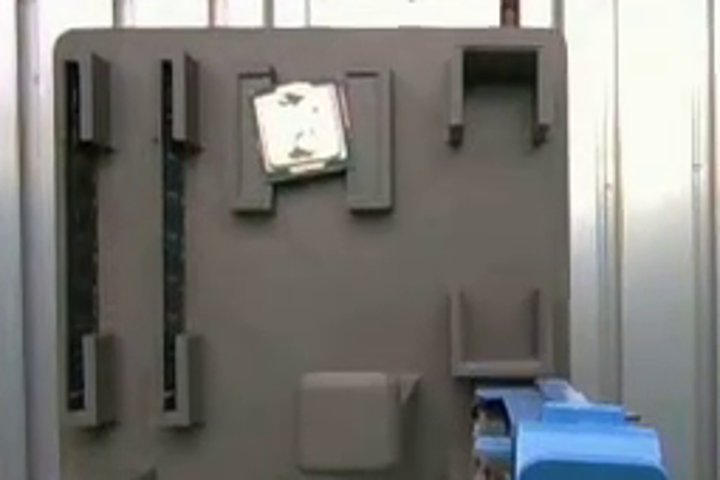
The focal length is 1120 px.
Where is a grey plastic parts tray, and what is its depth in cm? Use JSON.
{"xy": [314, 218], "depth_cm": 44.8}
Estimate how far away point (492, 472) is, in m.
0.13
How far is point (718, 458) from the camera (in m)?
0.46
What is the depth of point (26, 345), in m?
0.46
